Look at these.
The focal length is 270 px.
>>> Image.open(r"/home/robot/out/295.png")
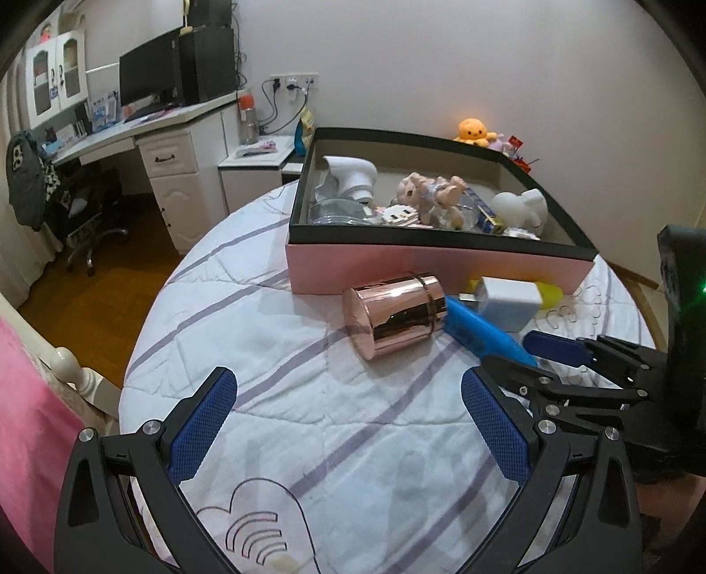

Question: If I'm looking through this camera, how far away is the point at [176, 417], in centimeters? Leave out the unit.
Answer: 6.8

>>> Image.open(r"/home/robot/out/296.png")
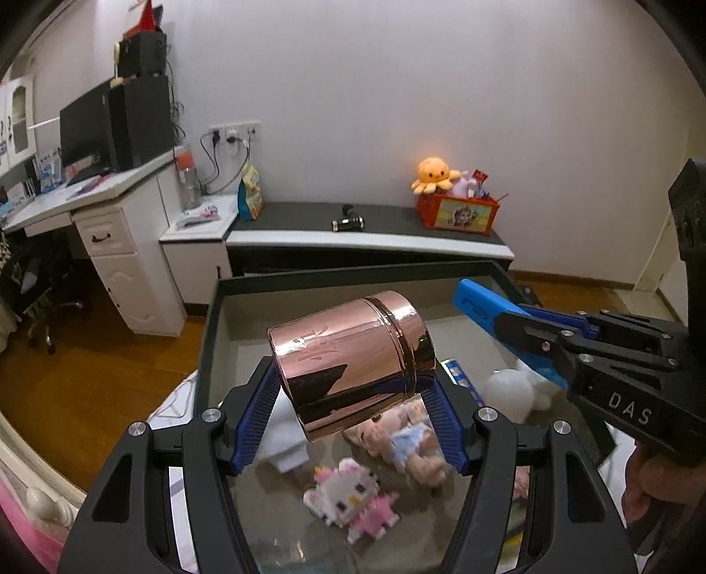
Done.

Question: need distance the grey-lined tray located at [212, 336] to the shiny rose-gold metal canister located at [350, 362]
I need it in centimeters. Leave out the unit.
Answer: 14.5

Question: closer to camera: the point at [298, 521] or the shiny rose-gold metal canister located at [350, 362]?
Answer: shiny rose-gold metal canister located at [350, 362]

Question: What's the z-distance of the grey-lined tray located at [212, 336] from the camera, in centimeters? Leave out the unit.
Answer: 18.4

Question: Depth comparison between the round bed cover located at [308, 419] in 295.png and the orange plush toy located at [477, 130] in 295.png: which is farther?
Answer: orange plush toy

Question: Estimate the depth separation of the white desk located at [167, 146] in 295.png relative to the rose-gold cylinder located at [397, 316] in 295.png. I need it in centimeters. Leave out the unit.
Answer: 63.8

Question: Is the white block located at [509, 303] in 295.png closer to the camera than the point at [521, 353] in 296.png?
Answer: no

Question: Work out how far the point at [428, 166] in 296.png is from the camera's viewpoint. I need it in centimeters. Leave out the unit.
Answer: 98.4

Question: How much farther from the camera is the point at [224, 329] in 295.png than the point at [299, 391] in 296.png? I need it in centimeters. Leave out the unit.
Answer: 9.4

